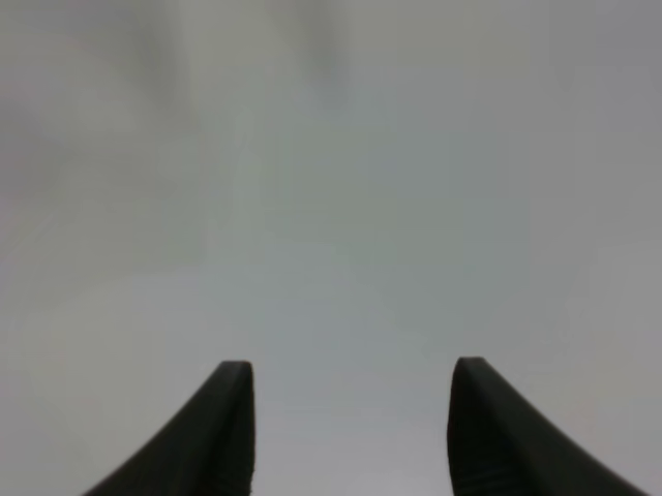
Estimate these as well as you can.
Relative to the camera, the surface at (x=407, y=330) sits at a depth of 0.16 meters.
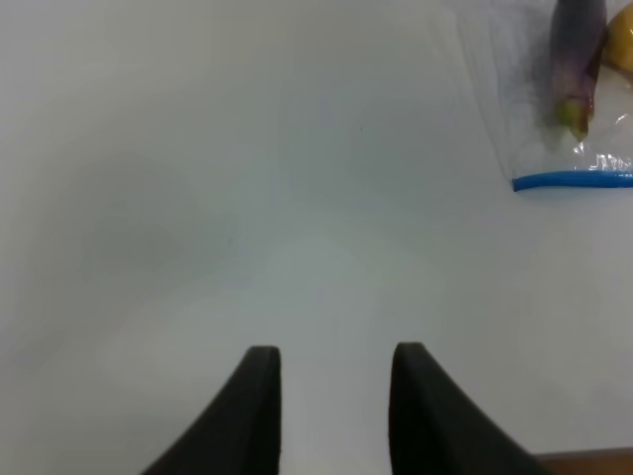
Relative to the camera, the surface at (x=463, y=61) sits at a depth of 0.49 meters.
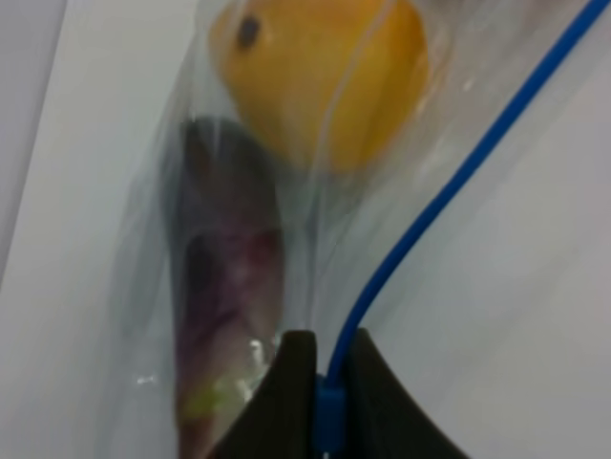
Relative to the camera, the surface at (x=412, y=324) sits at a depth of 0.18 meters.
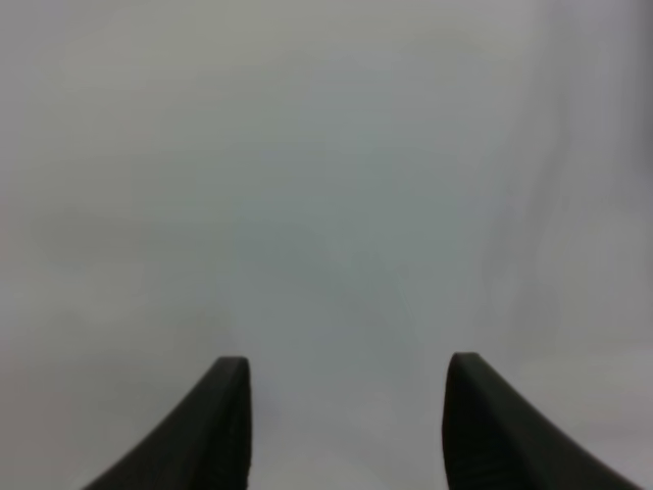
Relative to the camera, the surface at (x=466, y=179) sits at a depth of 0.16 meters.
